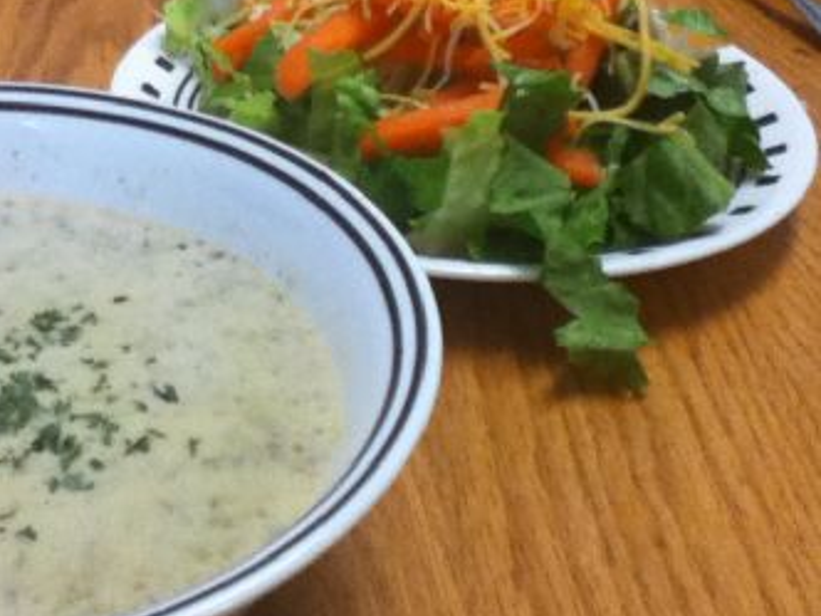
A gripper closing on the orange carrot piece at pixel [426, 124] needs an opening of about 1.2 cm.
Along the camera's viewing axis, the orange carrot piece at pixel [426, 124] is 54.4 cm out.
